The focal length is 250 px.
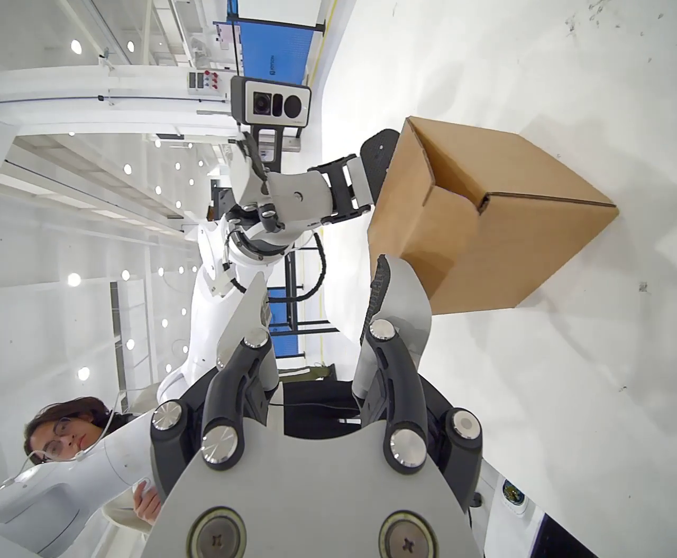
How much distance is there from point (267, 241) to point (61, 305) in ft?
15.816

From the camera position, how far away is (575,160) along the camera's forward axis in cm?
12.6

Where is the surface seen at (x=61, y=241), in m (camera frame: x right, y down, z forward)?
(-3.761, -0.351, 3.426)

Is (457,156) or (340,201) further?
(340,201)

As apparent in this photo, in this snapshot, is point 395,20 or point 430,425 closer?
point 430,425

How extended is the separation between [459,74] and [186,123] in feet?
13.008

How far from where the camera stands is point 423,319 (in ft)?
0.299

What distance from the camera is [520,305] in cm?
16.2

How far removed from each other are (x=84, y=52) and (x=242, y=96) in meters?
5.169

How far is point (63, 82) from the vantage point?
8.663 feet

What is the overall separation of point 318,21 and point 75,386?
5.575 m

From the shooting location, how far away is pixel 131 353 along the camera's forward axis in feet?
14.260

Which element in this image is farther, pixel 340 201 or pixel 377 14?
pixel 377 14

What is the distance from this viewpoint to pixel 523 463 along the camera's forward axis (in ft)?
0.506

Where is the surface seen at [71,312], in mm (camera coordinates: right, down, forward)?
(-3657, 665, 3484)

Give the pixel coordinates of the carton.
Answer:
(508, 249)

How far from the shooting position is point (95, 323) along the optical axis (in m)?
3.853

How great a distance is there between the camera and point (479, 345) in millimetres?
196
